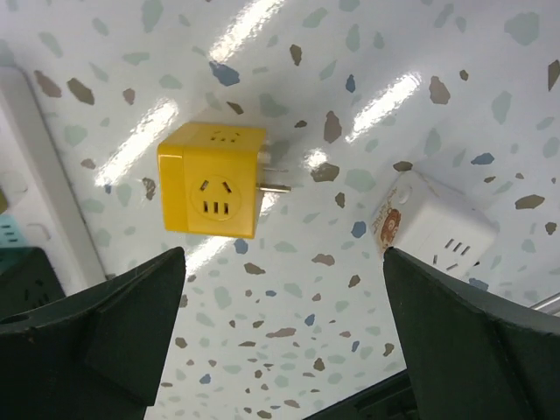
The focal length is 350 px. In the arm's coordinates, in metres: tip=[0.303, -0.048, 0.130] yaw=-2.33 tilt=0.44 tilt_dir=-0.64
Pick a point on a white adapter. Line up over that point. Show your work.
White adapter: pixel (437, 227)
Where the gripper would land: (294, 169)
Offset right in the image ≈ 0.092 m
Offset up in the image ≈ -0.019 m
Image right, in the arm's axes = (cos(yaw), sin(yaw)) = (cos(-2.33), sin(-2.33)) = (-0.688, -0.725)
Image up, in the arm's axes = (-sin(yaw), cos(yaw)) = (0.725, -0.688)
Move = offset right * image right + offset up * image up = 0.092 * (-0.688, -0.725) + (-0.019) * (0.725, -0.688) = (-0.077, -0.054) m
New position = tip + move = (0.303, -0.048) + (-0.077, -0.054) = (0.226, -0.102) m
Distance to move = sqrt((-0.077)^2 + (-0.054)^2) = 0.094 m
Lined up before moving (within 0.02 m)? 0.094 >= 0.02, so no
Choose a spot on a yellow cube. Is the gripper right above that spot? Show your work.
Yellow cube: pixel (210, 180)
Where the gripper would land: (294, 169)
Offset right in the image ≈ -0.047 m
Offset up in the image ≈ 0.012 m, ignoring height (the point only appears below the landing spot because of the viewpoint)
Image right, in the arm's axes = (cos(yaw), sin(yaw)) = (cos(-2.33), sin(-2.33)) = (-0.688, -0.725)
Image up, in the arm's axes = (-sin(yaw), cos(yaw)) = (0.725, -0.688)
Move = offset right * image right + offset up * image up = -0.047 * (-0.688, -0.725) + 0.012 * (0.725, -0.688) = (0.041, 0.026) m
New position = tip + move = (0.303, -0.048) + (0.041, 0.026) = (0.344, -0.022) m
Distance to move = sqrt(0.041^2 + 0.026^2) = 0.049 m
Lined up (within 0.02 m)? 0.049 >= 0.02, so no
